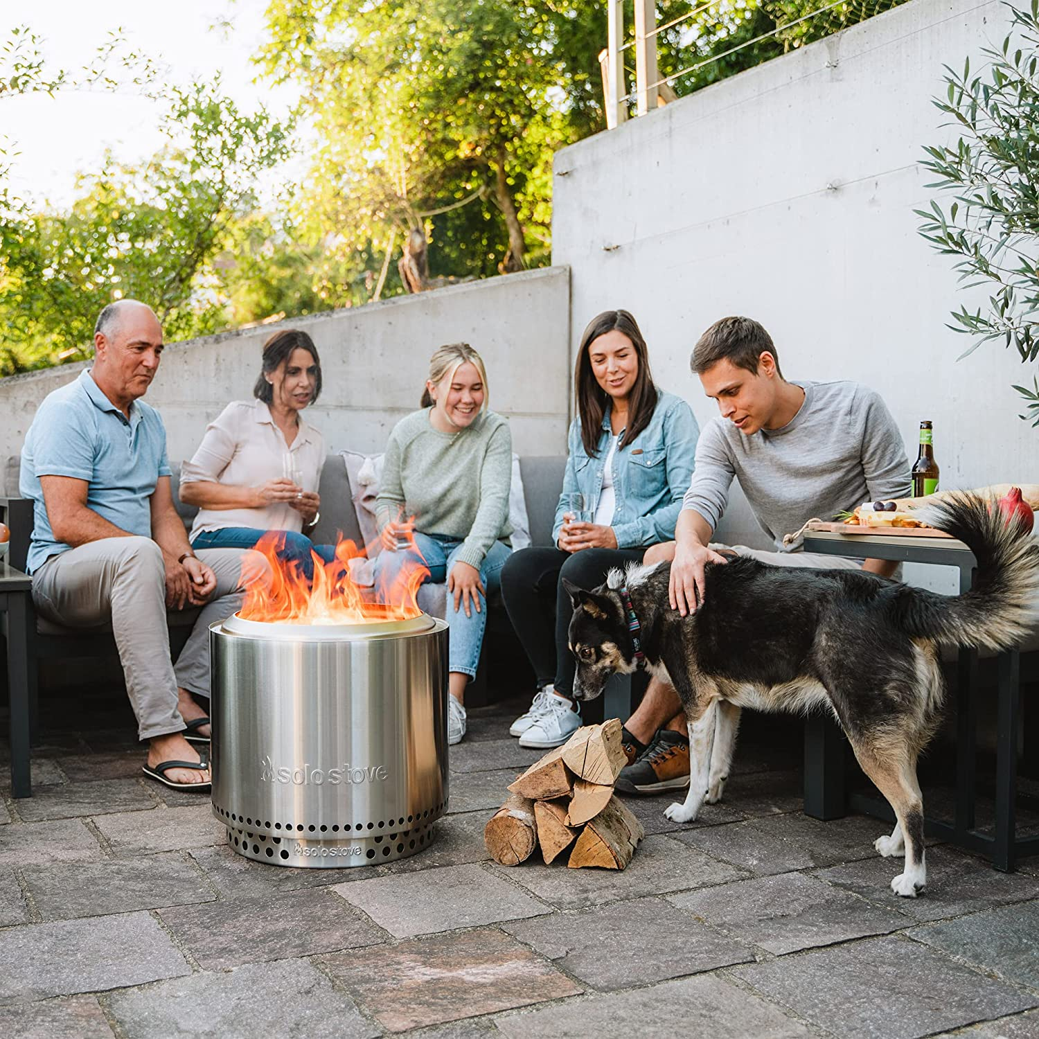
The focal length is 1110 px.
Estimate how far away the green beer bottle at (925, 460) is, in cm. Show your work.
Edges: (921, 421), (927, 495)
Actual span: about 24.6 cm
Apparent span = sqrt((927 - 921)^2 + (495 - 421)^2) = 74 px
Depth = focal length * actual span / apparent span = 1110 * 24.6 / 74 = 369.0 cm
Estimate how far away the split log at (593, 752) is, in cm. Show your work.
Edges: (561, 756), (625, 756)
Actual span: about 16.8 cm
Apparent span = 625 - 561 = 64 px
Depth = focal length * actual span / apparent span = 1110 * 16.8 / 64 = 291.4 cm
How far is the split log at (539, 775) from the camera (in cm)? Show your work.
Edges: (508, 790), (560, 749)
Actual span: about 17.5 cm
Apparent span = sqrt((560 - 508)^2 + (790 - 749)^2) = 66 px
Depth = focal length * actual span / apparent span = 1110 * 17.5 / 66 = 294.3 cm
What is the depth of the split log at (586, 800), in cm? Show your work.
Edges: (586, 781), (578, 826)
Actual span: about 11.9 cm
Apparent span = sqrt((586 - 578)^2 + (826 - 781)^2) = 46 px
Depth = focal length * actual span / apparent span = 1110 * 11.9 / 46 = 287.2 cm
